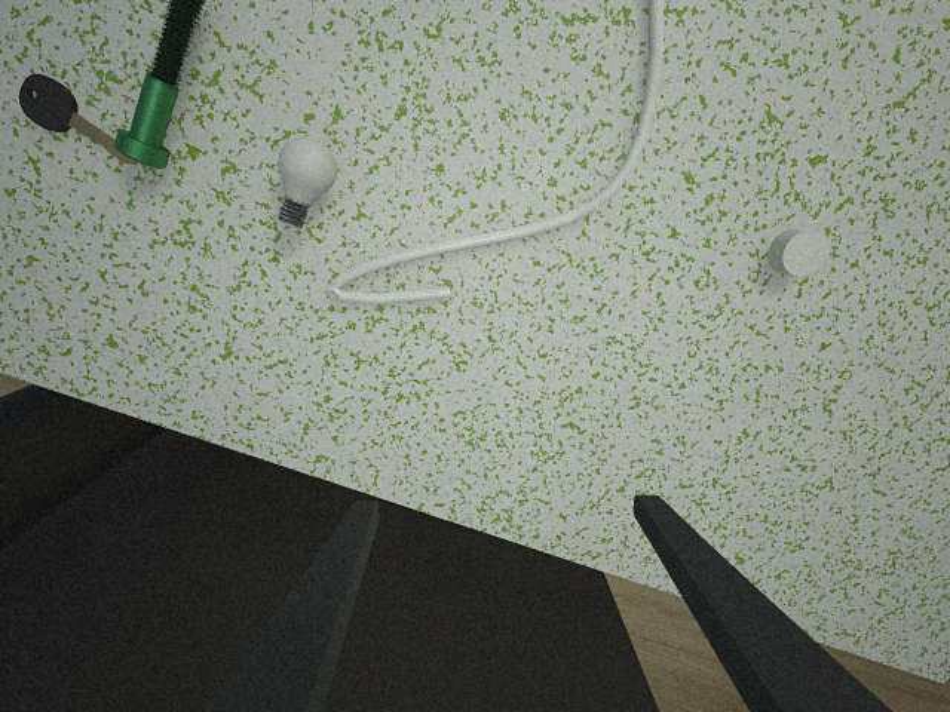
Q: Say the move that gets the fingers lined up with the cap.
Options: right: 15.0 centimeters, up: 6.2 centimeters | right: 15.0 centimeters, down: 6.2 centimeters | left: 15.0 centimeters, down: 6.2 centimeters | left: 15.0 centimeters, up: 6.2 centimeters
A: right: 15.0 centimeters, up: 6.2 centimeters
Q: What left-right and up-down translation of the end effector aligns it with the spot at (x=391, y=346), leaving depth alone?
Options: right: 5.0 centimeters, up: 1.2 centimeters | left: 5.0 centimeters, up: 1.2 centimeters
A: left: 5.0 centimeters, up: 1.2 centimeters
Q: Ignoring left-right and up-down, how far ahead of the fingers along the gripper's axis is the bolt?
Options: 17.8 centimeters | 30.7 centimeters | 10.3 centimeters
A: 10.3 centimeters
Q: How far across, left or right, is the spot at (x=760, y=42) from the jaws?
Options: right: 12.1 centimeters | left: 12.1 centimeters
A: right: 12.1 centimeters
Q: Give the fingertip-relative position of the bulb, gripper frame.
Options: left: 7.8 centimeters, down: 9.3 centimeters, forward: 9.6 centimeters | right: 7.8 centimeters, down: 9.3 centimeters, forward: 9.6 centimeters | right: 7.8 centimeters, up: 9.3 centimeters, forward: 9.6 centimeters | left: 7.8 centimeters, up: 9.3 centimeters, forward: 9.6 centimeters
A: left: 7.8 centimeters, up: 9.3 centimeters, forward: 9.6 centimeters
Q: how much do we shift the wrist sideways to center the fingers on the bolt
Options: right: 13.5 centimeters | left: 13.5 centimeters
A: left: 13.5 centimeters
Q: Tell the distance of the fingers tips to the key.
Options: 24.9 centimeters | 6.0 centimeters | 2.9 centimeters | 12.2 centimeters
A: 24.9 centimeters
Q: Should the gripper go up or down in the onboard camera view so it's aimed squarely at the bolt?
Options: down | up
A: up
